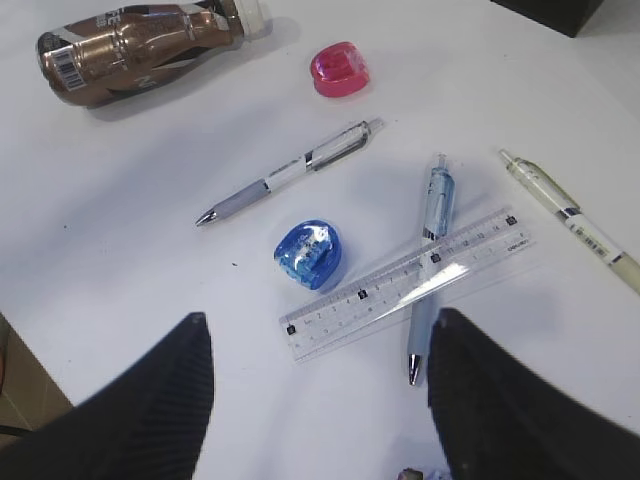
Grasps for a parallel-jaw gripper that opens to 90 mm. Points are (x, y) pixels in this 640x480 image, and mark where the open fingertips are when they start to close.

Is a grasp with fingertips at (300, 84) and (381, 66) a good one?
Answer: Yes

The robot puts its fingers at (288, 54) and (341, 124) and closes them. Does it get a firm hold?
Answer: No

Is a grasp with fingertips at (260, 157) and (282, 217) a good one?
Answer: Yes

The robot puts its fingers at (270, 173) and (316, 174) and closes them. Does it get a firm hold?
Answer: No

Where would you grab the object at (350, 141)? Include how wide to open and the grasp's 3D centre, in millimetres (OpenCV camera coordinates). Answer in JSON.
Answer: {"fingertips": [[274, 161], [296, 196]], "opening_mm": 34, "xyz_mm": [-26, -30, 348]}

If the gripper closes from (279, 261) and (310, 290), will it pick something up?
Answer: No

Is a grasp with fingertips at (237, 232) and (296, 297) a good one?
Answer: No

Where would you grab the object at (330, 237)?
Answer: [[281, 230], [346, 283]]

